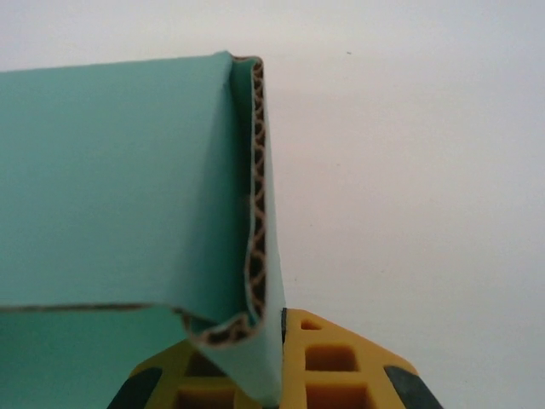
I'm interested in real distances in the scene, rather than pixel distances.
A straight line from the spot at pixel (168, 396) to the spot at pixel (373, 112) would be 237 mm long.
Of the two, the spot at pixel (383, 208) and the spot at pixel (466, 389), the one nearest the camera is the spot at pixel (466, 389).
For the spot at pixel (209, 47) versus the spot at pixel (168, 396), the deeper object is the spot at pixel (209, 47).
